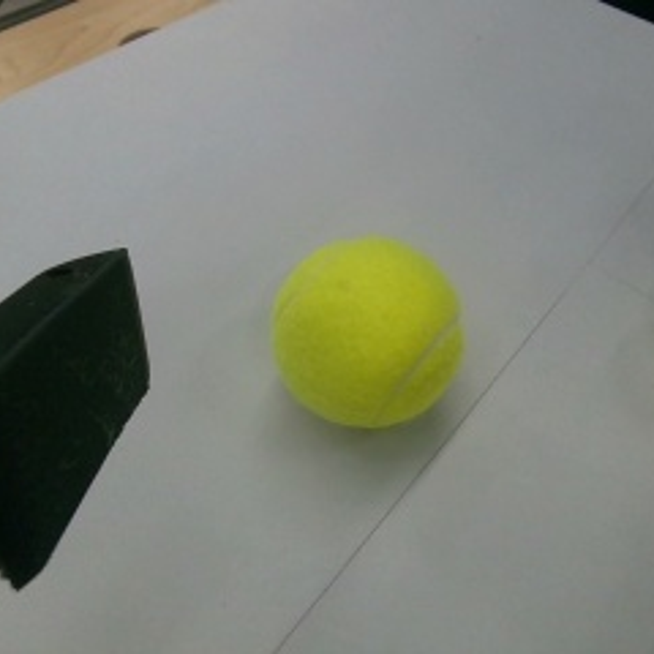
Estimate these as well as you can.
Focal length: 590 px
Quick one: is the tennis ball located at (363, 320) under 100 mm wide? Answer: Yes
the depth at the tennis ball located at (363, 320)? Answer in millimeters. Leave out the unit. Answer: 179
